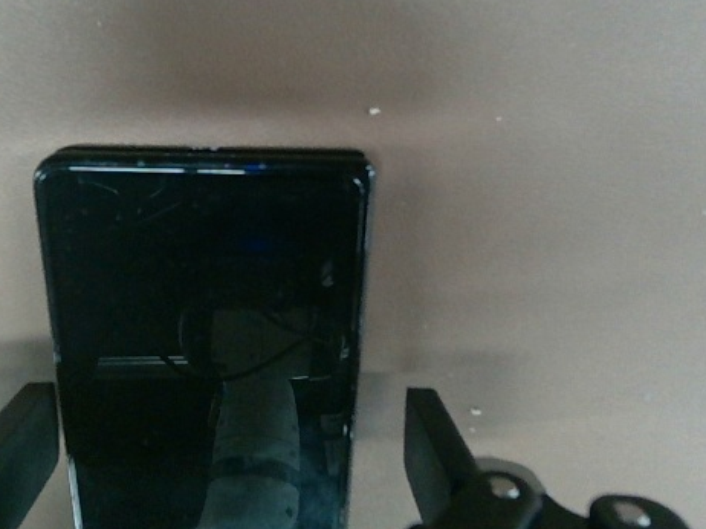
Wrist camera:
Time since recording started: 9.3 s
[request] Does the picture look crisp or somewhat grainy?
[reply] Somewhat grainy and soft
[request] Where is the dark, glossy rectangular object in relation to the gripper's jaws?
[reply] It is between the gripper's two jaws.
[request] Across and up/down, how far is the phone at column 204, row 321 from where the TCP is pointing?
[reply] left 6mm / up 33mm
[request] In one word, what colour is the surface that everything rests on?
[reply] Beige
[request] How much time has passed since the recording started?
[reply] 9.3 seconds
